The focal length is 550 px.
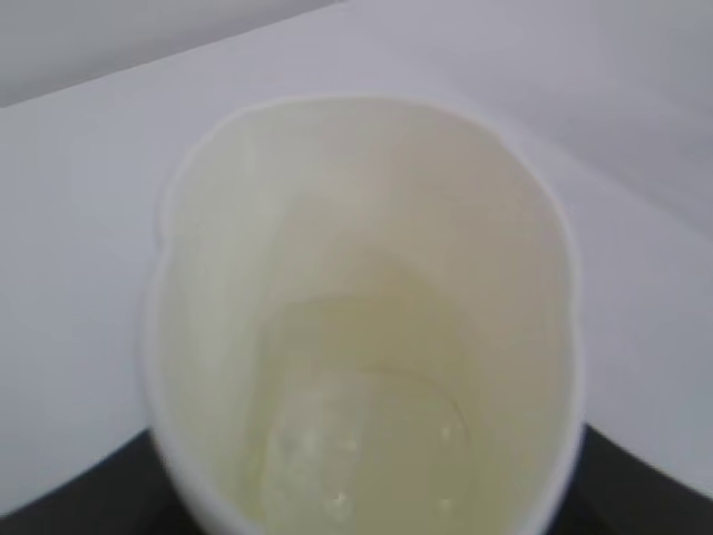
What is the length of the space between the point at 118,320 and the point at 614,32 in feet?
1.356

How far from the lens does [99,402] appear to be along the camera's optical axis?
0.207 metres

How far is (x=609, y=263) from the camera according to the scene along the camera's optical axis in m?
0.270

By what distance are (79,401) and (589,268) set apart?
0.230m

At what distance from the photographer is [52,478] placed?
7.39 inches

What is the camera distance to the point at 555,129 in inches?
13.47

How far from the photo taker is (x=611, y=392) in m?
0.224

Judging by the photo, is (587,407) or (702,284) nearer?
(587,407)

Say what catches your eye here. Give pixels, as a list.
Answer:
- paper cup (368,223)

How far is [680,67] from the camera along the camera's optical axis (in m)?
0.403

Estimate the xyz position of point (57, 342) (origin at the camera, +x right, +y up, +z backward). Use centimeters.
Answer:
(-12.0, -3.8, -22.2)

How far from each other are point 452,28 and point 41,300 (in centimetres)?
33.8

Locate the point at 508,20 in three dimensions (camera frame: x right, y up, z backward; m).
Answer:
(0.120, 0.181, -0.436)

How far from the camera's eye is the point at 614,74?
0.390 meters

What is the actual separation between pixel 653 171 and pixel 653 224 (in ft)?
0.152

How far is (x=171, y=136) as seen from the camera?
31.4 cm

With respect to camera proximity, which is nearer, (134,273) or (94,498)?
(94,498)

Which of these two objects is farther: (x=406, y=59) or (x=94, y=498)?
(x=406, y=59)
